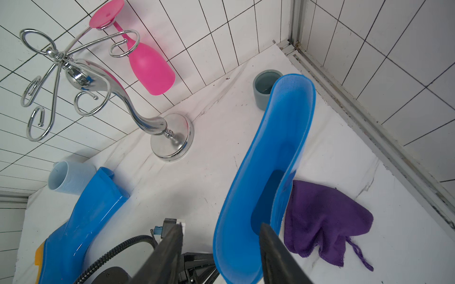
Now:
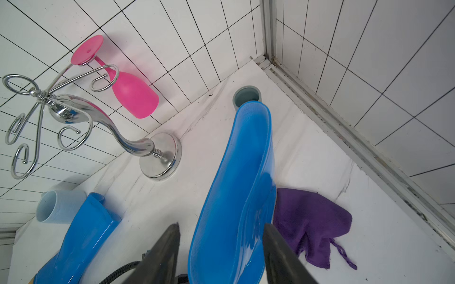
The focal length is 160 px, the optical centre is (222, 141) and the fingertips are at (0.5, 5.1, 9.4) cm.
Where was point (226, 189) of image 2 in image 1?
[254, 173]
